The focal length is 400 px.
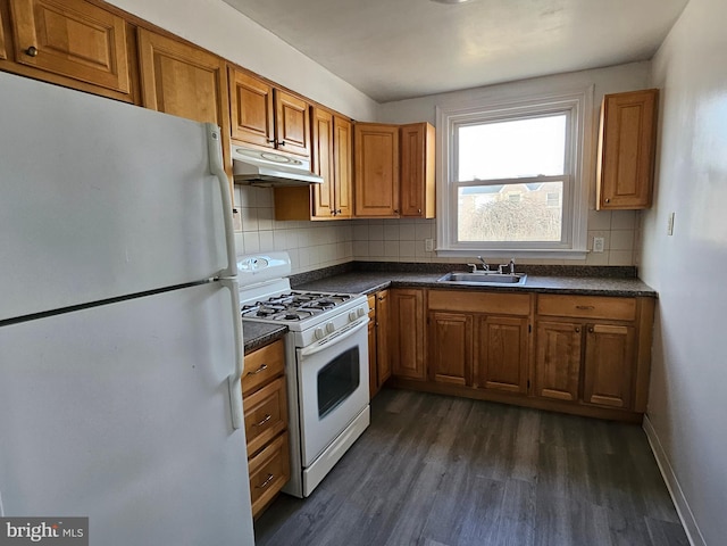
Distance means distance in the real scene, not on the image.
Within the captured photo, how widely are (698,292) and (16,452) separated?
7.77 ft

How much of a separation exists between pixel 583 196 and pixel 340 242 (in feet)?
6.52

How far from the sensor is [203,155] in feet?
3.95

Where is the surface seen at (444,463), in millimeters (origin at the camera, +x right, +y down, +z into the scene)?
(457, 1070, 2248)

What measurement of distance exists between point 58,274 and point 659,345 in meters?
2.83

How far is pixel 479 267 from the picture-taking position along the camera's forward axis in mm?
3389

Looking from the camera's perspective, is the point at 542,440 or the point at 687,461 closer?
the point at 687,461

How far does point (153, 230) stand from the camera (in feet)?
3.46

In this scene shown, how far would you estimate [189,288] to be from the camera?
1167 mm

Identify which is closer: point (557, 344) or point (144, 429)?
point (144, 429)

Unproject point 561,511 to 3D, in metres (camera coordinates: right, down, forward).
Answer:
(0.92, 1.11, 1.86)

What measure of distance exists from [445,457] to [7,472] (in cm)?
202

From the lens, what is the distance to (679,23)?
7.06 feet

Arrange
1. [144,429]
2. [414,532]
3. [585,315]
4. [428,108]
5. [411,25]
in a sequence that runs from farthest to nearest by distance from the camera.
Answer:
[428,108] → [585,315] → [411,25] → [414,532] → [144,429]

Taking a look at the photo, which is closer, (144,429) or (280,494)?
(144,429)

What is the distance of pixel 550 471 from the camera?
2.15 metres

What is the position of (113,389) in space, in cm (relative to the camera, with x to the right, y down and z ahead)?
(-61, 28, 97)

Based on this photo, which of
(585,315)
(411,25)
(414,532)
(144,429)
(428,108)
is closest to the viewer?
(144,429)

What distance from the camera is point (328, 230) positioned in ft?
11.2

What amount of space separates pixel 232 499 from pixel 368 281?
1.92 metres

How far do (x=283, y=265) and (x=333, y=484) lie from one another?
1.34m

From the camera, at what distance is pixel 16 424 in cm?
80

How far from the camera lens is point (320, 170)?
8.95ft
